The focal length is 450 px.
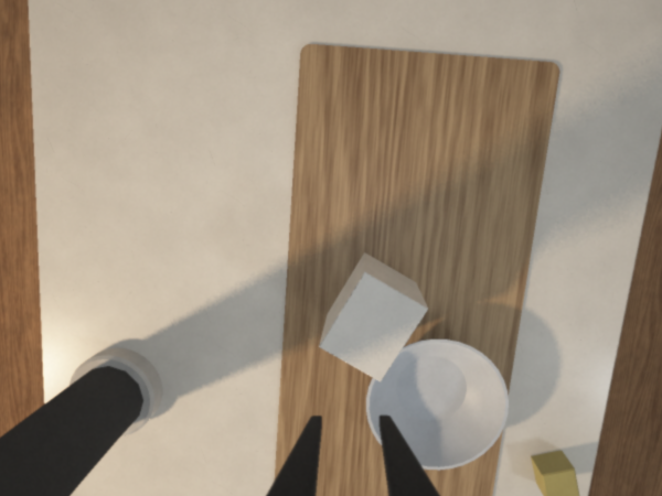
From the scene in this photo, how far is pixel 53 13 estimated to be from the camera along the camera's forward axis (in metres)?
0.431

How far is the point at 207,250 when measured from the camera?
45.9cm

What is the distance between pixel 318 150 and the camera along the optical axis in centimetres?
43.2

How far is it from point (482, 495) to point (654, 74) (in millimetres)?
447

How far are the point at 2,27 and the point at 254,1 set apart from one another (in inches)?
37.02

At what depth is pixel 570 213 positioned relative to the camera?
0.427 metres

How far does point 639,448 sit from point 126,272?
1240 millimetres

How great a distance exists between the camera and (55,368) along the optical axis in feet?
1.614

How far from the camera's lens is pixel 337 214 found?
441 millimetres

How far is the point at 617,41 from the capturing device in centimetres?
40.0

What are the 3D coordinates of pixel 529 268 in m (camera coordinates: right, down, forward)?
(0.193, 0.020, 0.439)

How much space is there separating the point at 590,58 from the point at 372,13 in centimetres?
20.0

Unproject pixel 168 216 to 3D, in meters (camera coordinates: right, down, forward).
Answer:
(-0.161, -0.031, 0.456)

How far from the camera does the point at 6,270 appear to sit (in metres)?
1.130
